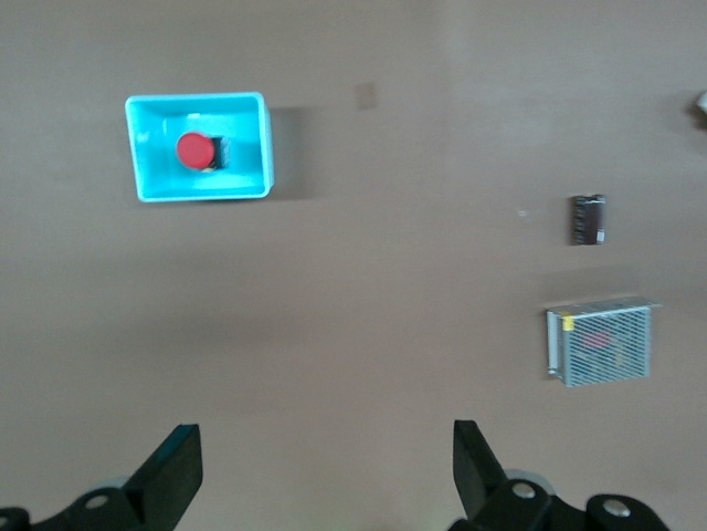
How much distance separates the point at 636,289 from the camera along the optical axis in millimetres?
570

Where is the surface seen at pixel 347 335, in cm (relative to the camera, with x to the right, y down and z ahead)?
(-1.3, 8.8, 58.1)

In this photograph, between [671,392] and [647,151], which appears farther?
[671,392]

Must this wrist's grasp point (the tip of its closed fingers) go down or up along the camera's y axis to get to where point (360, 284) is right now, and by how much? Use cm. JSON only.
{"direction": "up", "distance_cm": 4.3}

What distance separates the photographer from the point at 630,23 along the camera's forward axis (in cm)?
49.8

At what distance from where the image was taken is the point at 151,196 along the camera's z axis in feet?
1.576

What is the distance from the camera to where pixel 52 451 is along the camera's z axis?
2.020 ft

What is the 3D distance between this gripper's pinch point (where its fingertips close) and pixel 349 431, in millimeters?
480

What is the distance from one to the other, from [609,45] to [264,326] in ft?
1.802

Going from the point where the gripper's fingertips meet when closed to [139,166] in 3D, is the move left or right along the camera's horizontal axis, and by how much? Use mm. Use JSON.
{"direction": "left", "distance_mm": 229}

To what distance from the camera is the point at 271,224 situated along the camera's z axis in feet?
1.795

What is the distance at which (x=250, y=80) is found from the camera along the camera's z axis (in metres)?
0.509

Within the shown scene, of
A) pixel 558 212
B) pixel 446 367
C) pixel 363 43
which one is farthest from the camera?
pixel 446 367

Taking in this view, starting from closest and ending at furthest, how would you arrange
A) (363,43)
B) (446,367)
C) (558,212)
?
(363,43)
(558,212)
(446,367)

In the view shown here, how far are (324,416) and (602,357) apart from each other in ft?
1.259

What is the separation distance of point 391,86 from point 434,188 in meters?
0.133

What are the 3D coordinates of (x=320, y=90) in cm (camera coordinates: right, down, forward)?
(-4.3, -21.6, 51.2)

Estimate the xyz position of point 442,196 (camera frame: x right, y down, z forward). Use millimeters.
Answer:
(108, -93, 541)

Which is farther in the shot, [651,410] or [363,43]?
[651,410]

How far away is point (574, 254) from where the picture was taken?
1.836 ft

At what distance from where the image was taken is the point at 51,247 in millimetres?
549

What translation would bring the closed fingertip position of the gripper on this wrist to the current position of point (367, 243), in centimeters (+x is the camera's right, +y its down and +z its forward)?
(2.4, -9.6, 38.9)

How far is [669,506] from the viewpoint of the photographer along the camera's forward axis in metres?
0.646

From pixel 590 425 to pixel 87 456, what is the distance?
28.83 inches

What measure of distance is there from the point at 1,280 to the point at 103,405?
21.2 cm

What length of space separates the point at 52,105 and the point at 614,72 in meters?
0.678

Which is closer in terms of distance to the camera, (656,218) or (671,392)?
(656,218)
